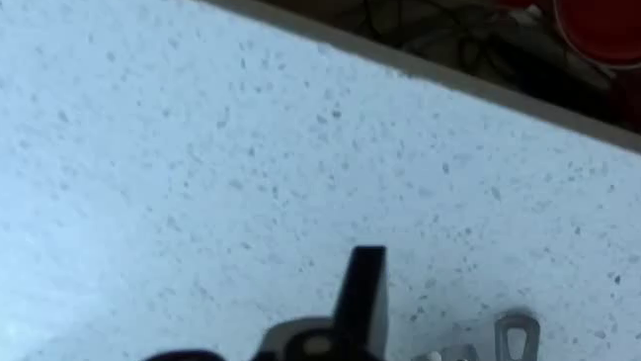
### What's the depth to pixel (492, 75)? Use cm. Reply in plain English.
About 42.7 centimeters from the camera.

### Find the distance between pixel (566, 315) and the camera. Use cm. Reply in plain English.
About 31.4 centimeters from the camera.

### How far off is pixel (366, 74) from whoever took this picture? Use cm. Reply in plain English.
28.8 centimeters from the camera.

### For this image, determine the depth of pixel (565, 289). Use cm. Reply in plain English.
I'd say 30.9 centimeters.

